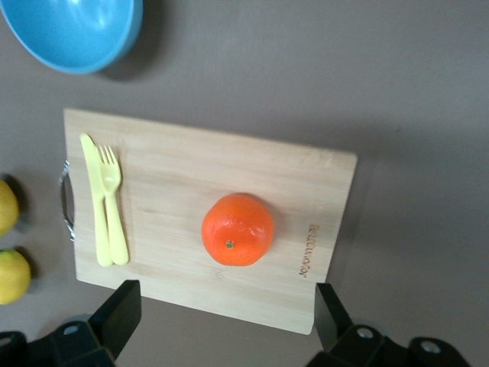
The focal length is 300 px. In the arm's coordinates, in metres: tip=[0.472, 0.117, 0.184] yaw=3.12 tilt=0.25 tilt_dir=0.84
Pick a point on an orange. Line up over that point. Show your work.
Orange: at (236, 229)
Going straight down, the gripper lands at: (259, 209)
Gap right in the picture: about -0.021 m
Gap up in the picture: about -0.014 m
Picture right, in the arm's axes = (cos(yaw), sin(yaw)) = (cos(3.12), sin(3.12)) = (-1.000, 0.022)
Picture up, in the arm's axes = (-sin(yaw), cos(yaw)) = (-0.022, -1.000)
Move = gap right * picture right + gap up * picture up = -0.021 * (-1.000, 0.022) + (-0.014) * (-0.022, -1.000) = (0.021, 0.014) m
Target = tip + move = (0.472, 0.117) + (0.021, 0.014) = (0.493, 0.131) m
Distance to move = sqrt(0.021^2 + 0.014^2) = 0.025 m
Lined up already (within 0.02 m)? 0.025 >= 0.02, so no
